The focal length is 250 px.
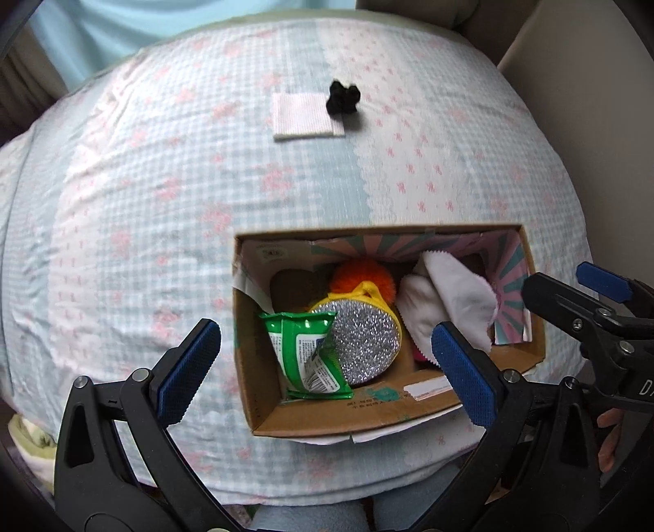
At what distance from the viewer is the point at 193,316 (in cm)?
26.5

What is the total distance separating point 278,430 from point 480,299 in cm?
20.8

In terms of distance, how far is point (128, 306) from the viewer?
258 millimetres

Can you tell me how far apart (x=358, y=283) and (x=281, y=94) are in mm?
323

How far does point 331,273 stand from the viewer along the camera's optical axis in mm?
274

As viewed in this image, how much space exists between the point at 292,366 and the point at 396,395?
10.2 centimetres

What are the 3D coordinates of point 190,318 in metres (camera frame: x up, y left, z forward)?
(-0.080, 0.164, 0.263)

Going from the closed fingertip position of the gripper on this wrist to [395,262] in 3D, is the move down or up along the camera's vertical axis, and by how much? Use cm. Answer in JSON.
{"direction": "up", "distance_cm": 2.3}

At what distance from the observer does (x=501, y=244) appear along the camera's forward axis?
25.9cm

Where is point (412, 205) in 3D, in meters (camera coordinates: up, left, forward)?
(0.064, -0.116, 0.326)

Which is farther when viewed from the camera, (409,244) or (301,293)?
(301,293)

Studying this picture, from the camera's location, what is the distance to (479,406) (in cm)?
6.3

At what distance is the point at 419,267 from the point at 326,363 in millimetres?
134

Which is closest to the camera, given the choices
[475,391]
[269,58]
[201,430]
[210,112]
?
[475,391]

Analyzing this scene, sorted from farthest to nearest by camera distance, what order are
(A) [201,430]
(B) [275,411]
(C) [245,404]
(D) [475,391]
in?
(A) [201,430] > (B) [275,411] > (C) [245,404] > (D) [475,391]

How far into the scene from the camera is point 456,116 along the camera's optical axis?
0.377 metres

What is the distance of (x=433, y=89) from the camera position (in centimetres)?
39.0

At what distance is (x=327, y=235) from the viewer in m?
0.213

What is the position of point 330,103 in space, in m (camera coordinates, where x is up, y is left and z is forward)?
(0.219, -0.005, 0.327)

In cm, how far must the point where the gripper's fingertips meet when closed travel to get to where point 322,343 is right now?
8.8

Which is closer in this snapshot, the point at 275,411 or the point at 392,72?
the point at 275,411

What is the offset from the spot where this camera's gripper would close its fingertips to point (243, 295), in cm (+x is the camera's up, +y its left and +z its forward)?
(-0.1, 6.8, 6.7)

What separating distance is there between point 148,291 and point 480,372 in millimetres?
348

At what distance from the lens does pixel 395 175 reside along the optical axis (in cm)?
33.5

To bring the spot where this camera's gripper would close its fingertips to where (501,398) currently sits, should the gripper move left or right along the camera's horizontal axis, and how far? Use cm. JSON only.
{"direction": "right", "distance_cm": 5.6}

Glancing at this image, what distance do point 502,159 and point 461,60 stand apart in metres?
0.325

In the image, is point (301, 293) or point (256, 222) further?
point (256, 222)
